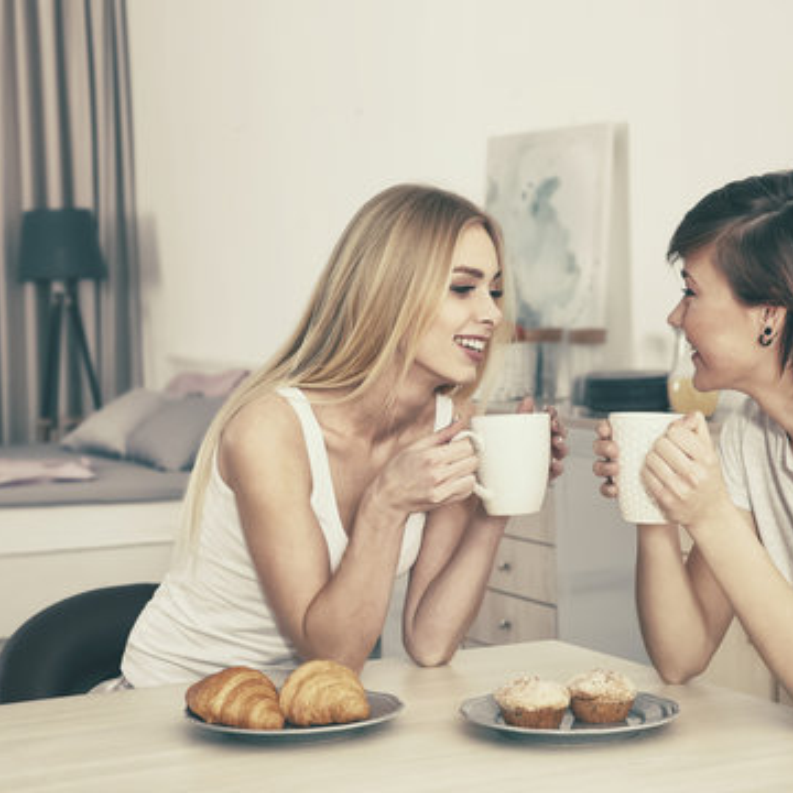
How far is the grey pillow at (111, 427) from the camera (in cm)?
499.4
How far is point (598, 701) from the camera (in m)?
1.188
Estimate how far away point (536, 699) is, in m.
1.166
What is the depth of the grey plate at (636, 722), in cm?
118.7
